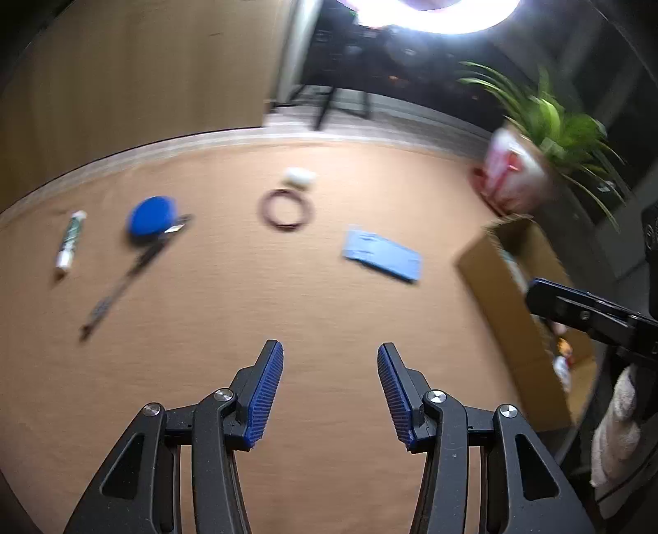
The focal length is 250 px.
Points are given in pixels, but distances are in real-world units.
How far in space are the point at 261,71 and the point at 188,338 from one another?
1.107ft

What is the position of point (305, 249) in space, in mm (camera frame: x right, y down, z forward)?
(-23, -28, 230)

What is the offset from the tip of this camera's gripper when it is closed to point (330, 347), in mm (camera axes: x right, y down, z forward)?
(1, 18, 63)

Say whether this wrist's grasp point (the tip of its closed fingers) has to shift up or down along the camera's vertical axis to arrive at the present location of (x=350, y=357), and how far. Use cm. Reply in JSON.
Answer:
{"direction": "down", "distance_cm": 2.7}

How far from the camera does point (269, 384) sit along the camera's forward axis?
3.53 inches

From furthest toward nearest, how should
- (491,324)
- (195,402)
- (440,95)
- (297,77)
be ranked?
(440,95) → (297,77) → (491,324) → (195,402)

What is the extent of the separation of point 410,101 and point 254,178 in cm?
50.3

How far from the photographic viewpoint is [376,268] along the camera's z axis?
0.241 metres

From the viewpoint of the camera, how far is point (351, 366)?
7.47 inches

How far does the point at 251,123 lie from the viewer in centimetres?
30.6

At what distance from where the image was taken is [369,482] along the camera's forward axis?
146 millimetres

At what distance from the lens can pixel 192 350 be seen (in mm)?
163

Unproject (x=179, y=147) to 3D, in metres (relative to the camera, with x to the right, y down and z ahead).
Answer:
(-0.203, -0.179, 0.262)

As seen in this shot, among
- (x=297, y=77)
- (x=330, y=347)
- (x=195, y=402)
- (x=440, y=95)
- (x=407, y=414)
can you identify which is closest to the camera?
(x=407, y=414)

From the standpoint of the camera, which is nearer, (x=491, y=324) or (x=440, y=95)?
(x=491, y=324)

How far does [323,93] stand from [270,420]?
54.8 centimetres

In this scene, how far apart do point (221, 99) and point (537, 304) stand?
40.1 cm

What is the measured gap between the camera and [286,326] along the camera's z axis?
192 millimetres

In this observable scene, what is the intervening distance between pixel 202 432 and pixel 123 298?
0.579 feet

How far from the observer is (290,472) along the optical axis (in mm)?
139

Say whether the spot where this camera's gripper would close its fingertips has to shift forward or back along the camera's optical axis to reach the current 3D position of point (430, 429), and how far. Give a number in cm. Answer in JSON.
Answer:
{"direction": "back", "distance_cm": 6.7}

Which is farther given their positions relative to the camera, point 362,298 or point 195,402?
point 362,298

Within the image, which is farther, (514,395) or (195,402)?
(514,395)

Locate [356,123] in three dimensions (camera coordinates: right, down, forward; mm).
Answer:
(48, -284, 394)

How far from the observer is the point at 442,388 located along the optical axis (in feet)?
0.648

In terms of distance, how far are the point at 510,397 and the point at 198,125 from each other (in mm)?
527

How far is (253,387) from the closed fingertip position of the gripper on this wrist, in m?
0.058
